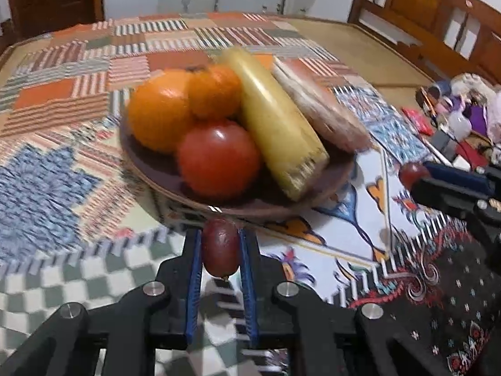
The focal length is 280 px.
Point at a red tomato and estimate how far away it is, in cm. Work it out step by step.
Location: (217, 155)
Edges: (189, 130), (247, 188)
Span in the image = sqrt((247 - 189)**2 + (188 - 130)**2) = 82 px
True span ~ 4.7 cm
Distance from the camera = focal length * true span / span in the image = 280 * 4.7 / 82 = 16.0 cm
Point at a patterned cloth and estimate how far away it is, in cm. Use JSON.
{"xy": [41, 220], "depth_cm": 16.6}
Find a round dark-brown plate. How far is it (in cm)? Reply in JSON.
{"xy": [262, 201], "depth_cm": 17.0}
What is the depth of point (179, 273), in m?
0.089
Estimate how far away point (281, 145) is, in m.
0.152
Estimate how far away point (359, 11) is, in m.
1.360
